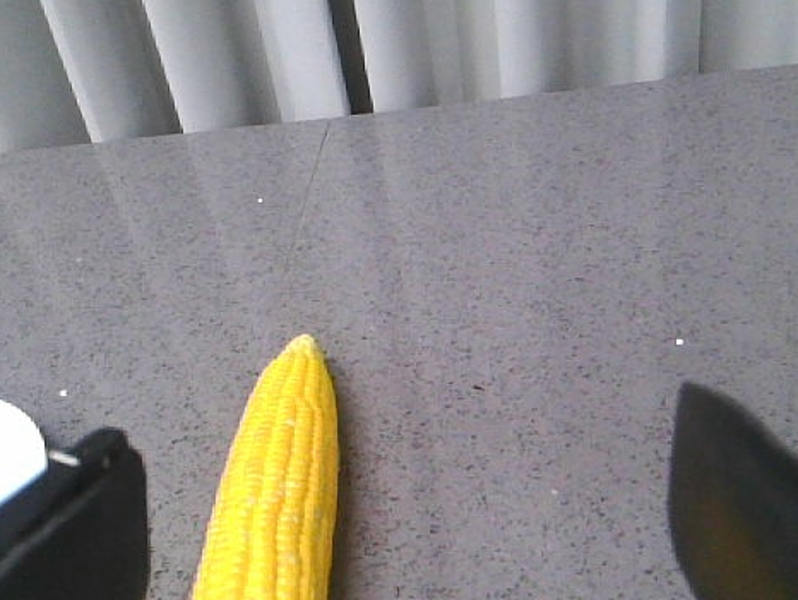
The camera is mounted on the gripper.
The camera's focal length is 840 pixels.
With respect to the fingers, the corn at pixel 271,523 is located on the left.
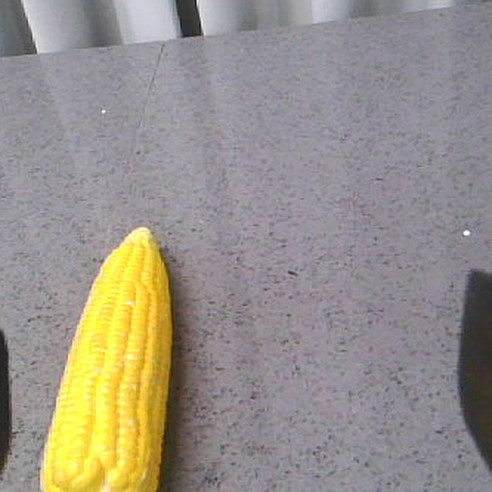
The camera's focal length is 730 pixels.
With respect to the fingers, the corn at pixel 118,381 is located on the left.
